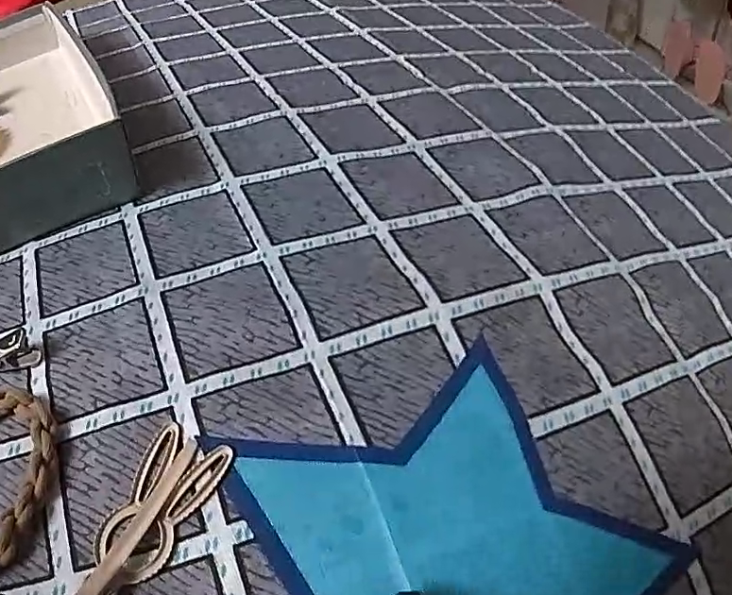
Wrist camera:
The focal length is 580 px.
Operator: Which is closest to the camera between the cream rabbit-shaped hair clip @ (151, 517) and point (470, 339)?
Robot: The cream rabbit-shaped hair clip @ (151, 517)
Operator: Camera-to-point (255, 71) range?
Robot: 0.283 m
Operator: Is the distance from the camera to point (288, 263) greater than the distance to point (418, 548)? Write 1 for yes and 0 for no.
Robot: 1
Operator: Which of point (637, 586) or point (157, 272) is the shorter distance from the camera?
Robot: Point (637, 586)
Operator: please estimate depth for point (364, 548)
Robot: 0.125 m
